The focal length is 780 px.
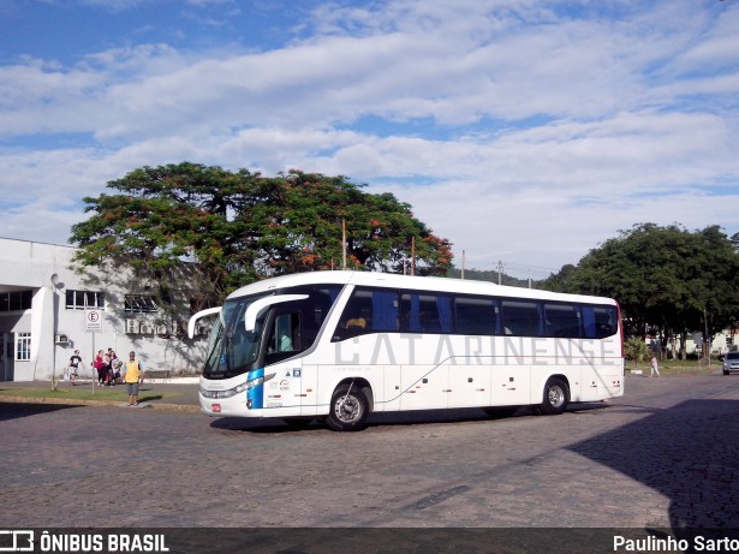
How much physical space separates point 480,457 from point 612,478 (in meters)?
2.52

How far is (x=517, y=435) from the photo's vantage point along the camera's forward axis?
602 inches

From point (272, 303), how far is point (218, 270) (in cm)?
2413

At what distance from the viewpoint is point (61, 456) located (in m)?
12.6

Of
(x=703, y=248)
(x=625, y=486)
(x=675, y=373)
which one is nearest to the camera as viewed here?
(x=625, y=486)

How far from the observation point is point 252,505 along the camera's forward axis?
8.45m

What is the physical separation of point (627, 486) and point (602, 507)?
54.2 inches

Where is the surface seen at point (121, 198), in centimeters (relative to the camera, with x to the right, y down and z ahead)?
(-1200, -379, 3781)

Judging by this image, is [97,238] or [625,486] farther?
[97,238]

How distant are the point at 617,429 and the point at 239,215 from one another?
27.4 metres

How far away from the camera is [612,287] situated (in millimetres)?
60019

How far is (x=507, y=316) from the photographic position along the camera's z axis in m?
19.6

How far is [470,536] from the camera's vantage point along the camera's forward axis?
7.02 metres

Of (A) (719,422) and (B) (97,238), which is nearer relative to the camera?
(A) (719,422)

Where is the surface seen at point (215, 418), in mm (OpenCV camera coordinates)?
(-3837, 3537, 19444)

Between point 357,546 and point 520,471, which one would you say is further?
point 520,471

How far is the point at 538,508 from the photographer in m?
8.13

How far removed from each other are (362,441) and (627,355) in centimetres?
5088

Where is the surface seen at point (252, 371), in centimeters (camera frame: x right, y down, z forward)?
(-227, 185, 1519)

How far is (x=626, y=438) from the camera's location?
1443 cm

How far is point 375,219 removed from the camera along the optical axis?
41.6 metres

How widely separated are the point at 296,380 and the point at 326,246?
2381cm

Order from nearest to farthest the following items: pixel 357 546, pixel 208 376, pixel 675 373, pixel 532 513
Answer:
pixel 357 546, pixel 532 513, pixel 208 376, pixel 675 373
